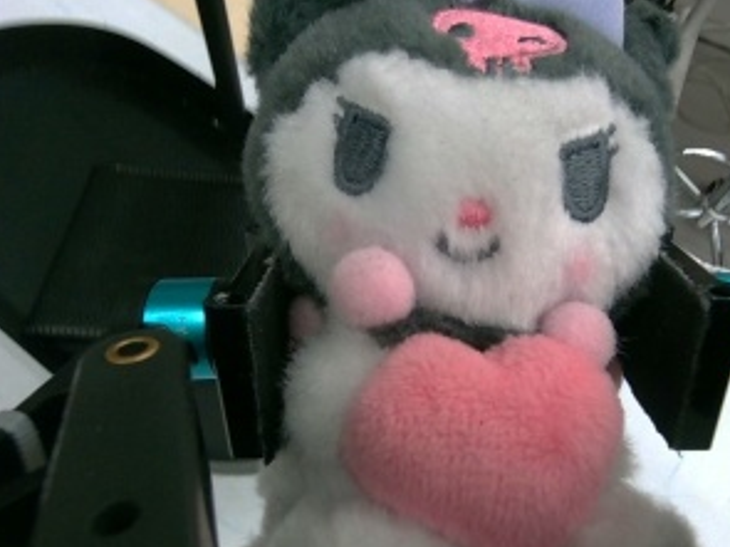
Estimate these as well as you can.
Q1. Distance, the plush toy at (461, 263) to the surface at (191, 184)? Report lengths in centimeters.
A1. 23.7 centimetres

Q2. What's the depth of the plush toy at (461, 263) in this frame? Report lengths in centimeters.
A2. 7.8 centimetres

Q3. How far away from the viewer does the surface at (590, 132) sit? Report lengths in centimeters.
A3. 7.6 centimetres

